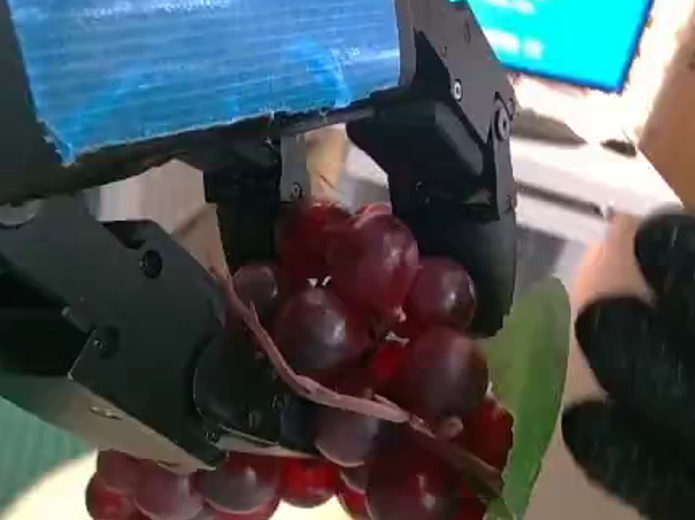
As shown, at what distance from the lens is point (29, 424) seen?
0.41 meters

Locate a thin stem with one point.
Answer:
(295, 377)

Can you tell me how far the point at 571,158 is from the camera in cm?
122.8

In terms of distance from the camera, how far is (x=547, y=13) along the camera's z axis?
120.5 centimetres

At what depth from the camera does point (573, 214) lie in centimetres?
120.3

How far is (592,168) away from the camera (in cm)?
121.1

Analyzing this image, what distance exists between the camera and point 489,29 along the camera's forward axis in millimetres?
1228

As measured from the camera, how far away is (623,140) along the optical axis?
1406mm
